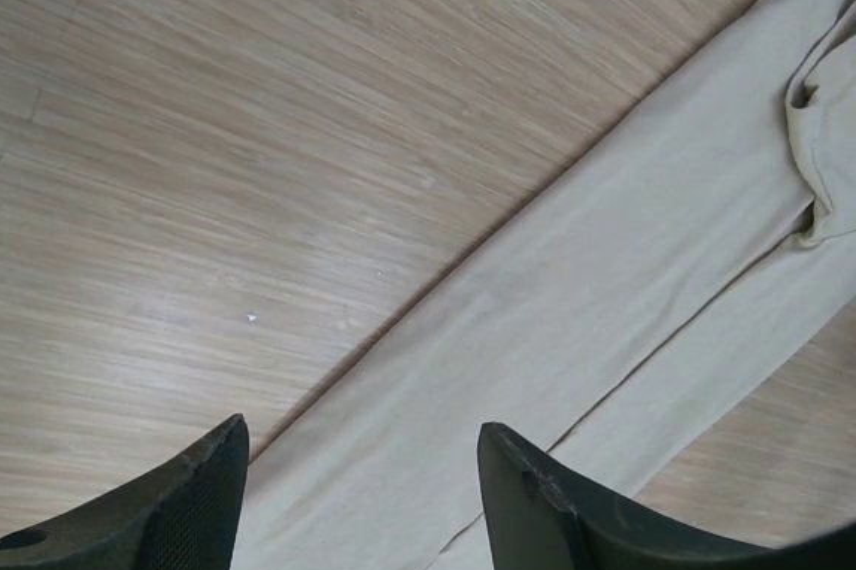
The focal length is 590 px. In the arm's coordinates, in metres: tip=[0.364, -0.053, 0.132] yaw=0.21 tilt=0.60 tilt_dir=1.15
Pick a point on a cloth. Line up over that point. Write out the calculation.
Cloth: pixel (658, 281)
Spot straight below the gripper: (265, 296)
Offset right in the image ≈ 0.221 m
Offset up in the image ≈ -0.014 m, ignoring height (the point only appears above the landing spot because of the viewpoint)
Image right, in the arm's axes = (cos(yaw), sin(yaw)) = (cos(0.21), sin(0.21)) = (0.978, 0.208)
Image up, in the arm's axes = (-sin(yaw), cos(yaw)) = (-0.208, 0.978)
Move = offset right × image right + offset up × image up = 0.221 × (0.978, 0.208) + (-0.014) × (-0.208, 0.978) = (0.219, 0.032) m
Target = tip + move = (0.364, -0.053) + (0.219, 0.032) = (0.583, -0.021) m
Length of the move = √(0.219² + 0.032²) = 0.221 m
Lined up before the move (within 0.02 m)? 0.221 ≥ 0.02, so no
